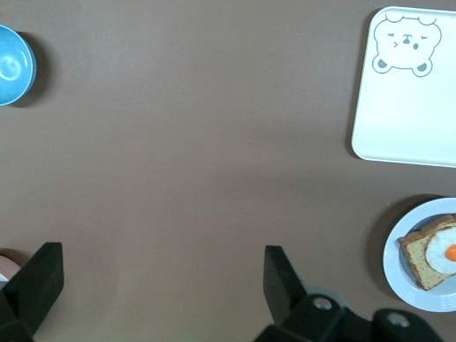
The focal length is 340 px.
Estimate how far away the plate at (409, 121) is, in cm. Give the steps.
Physical size ≈ 26.7 cm
Edges: (407, 162), (420, 9)
Apparent size = √((420 - 407)² + (162 - 9)²) = 154 px
Distance from the camera = focal length × physical size / apparent size = 340 × 26.7 / 154 = 58.9 cm
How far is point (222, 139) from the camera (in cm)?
62.5
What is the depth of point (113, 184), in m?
0.643
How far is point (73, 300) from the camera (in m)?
0.679
